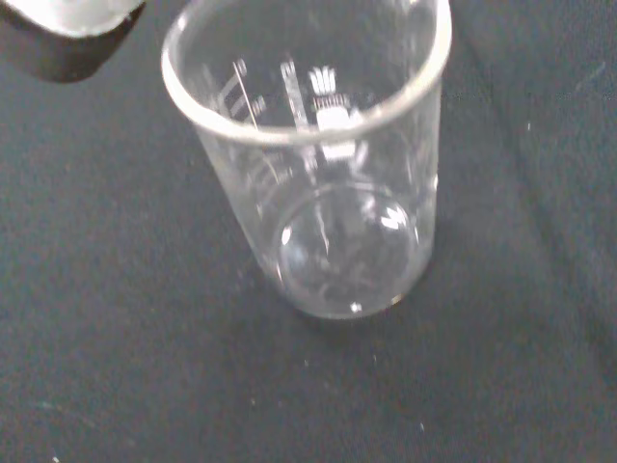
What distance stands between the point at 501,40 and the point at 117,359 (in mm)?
209

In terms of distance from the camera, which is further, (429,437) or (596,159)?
(596,159)

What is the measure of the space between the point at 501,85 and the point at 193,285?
0.501 ft

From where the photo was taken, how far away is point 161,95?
0.897ft

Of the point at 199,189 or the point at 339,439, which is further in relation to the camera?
the point at 199,189

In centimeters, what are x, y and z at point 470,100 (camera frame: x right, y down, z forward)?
(6.7, -5.5, 24.8)

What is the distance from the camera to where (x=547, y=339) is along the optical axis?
0.617 feet

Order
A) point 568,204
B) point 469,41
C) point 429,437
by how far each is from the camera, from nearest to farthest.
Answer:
point 429,437 < point 568,204 < point 469,41

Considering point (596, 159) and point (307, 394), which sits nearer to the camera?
point (307, 394)

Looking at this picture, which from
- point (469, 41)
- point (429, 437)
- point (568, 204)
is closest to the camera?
point (429, 437)

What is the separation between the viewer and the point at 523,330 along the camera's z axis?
0.190m

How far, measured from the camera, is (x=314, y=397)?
186 millimetres

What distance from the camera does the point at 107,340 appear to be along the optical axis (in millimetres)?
206

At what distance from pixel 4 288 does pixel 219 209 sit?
8.5 centimetres

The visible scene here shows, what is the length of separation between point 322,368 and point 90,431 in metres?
0.076

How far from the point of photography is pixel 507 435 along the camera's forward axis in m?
0.173

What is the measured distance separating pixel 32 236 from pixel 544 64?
0.224 meters

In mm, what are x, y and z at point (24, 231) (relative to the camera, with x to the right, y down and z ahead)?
(-115, -1, 239)

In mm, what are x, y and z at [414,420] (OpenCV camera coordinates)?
(31, 57, 179)

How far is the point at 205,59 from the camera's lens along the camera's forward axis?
150mm

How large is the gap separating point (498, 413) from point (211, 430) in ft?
0.287

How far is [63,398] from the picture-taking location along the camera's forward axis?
0.197 meters

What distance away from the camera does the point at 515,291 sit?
0.198 m
